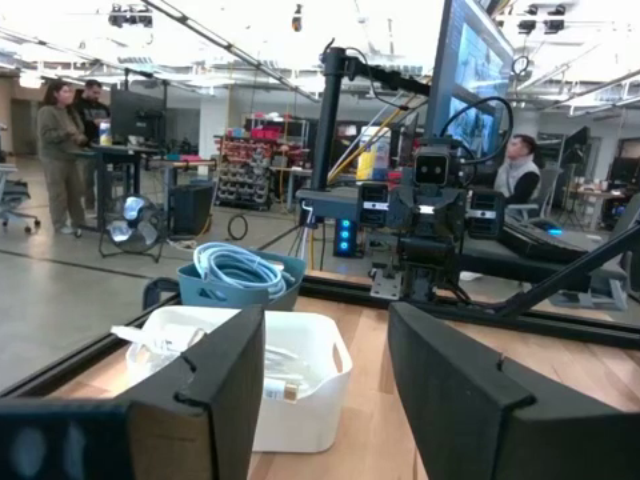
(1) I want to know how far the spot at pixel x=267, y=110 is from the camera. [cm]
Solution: Estimated at 581.4 cm.
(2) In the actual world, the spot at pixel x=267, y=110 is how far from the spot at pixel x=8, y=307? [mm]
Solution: Around 4006 mm.
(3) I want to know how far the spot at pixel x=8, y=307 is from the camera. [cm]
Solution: It's roughly 280.1 cm from the lens.
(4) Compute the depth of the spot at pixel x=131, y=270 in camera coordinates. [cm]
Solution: 381.4 cm from the camera.
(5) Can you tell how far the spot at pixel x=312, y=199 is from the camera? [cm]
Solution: Depth: 109.7 cm.
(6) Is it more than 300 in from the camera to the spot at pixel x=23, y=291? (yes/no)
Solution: No.
